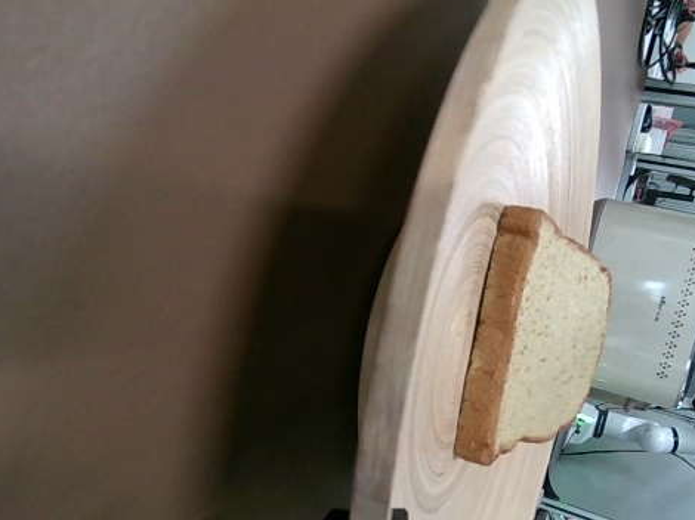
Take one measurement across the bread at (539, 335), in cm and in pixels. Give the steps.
Actual span ≈ 8.4 cm
Edge pixels: (518, 442), (560, 229)
Span in the image = √((560 − 518)² + (442 − 229)²) = 217 px
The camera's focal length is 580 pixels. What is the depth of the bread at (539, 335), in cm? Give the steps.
Depth = focal length × actual span / span in the image = 580 × 8.4 / 217 = 22.5 cm
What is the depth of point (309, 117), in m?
0.13
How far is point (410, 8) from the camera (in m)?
0.15
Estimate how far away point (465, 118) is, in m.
0.12
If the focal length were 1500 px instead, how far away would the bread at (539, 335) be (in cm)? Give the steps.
Depth = focal length × actual span / span in the image = 1500 × 8.4 / 217 = 58.1 cm
